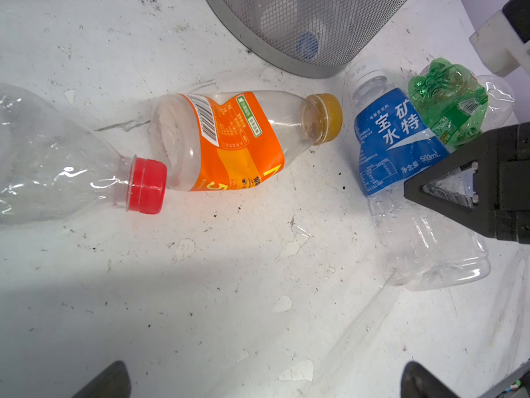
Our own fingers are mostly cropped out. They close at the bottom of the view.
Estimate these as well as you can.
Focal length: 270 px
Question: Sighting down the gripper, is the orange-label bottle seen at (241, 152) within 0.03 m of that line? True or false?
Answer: false

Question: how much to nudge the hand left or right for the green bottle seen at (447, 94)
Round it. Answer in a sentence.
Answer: Measured sideways from the fingers, the position of the green bottle seen at (447, 94) is 0.21 m to the right.

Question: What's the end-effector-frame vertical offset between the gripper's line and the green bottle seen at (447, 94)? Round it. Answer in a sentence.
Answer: For the arm to point straight at the green bottle seen at (447, 94), its up/down shift in the gripper's own frame is 0.07 m up.

